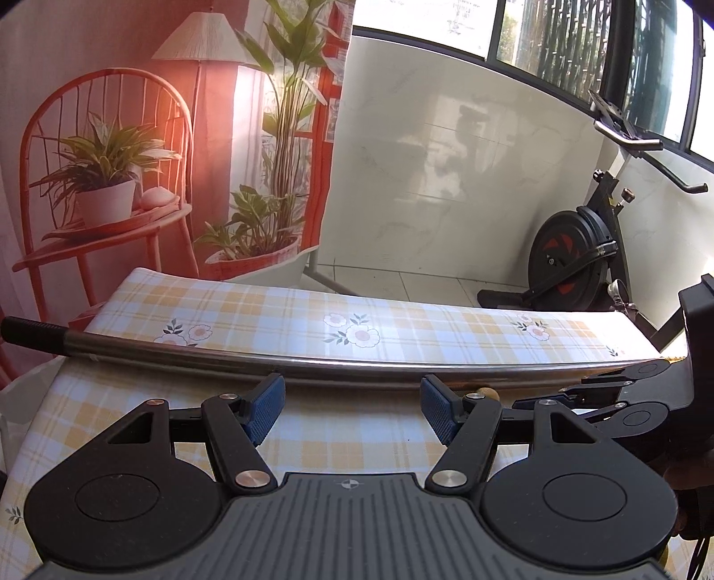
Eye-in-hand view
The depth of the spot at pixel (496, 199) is 1339 mm.
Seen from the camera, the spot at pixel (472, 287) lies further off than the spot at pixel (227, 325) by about 1159 mm.
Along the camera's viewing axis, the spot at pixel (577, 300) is 1065 mm out.
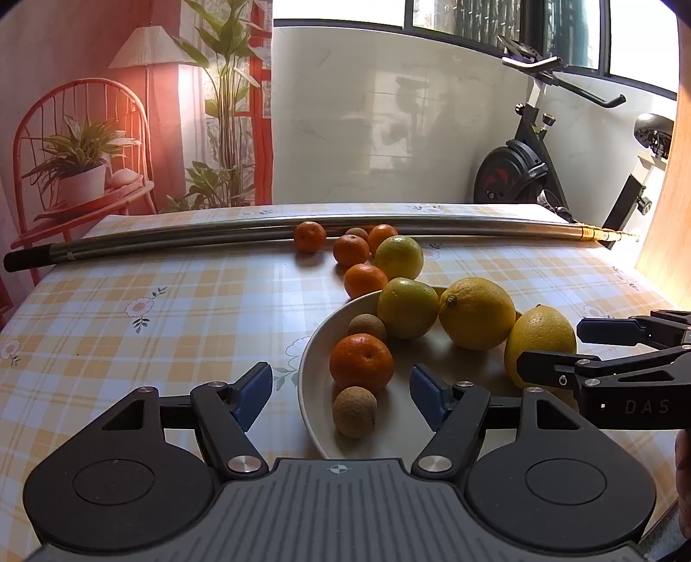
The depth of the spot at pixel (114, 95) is 561 mm.
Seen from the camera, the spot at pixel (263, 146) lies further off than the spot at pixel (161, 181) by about 262 mm.
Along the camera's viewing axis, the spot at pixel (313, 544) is 40 mm out.
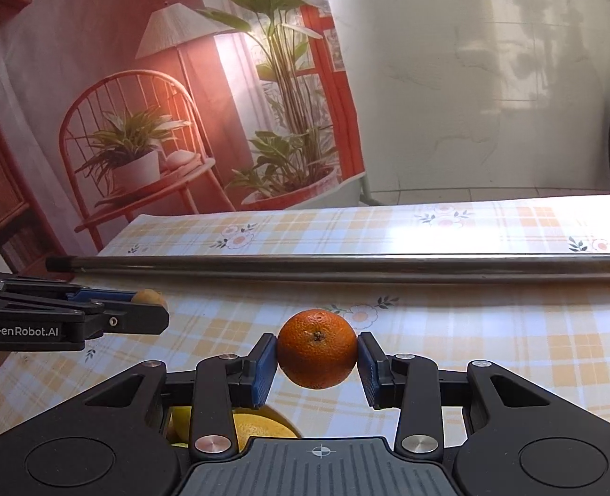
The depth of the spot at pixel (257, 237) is 464 mm.
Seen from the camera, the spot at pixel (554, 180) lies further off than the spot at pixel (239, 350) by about 849 mm.
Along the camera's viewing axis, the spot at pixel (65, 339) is 130 mm out.
